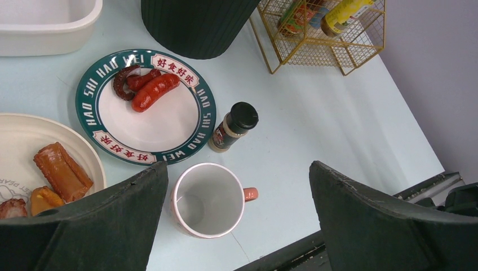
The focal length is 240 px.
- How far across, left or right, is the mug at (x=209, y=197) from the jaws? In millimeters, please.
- Probably 40 mm left.
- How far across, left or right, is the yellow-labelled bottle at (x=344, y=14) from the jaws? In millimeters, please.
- Probably 185 mm right.
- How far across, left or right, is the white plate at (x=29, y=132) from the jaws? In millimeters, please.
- Probably 257 mm left.
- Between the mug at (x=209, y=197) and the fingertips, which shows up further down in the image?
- The mug at (x=209, y=197) is further down in the image.
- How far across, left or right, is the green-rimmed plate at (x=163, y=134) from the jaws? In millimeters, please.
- Probably 116 mm left.
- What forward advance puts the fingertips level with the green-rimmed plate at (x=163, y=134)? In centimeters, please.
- Close to 16.1 cm.
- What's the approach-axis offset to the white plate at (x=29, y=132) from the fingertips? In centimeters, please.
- Around 11.1 cm forward.
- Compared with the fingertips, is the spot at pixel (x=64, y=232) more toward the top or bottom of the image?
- The spot at pixel (x=64, y=232) is nearer the bottom of the image than the fingertips.
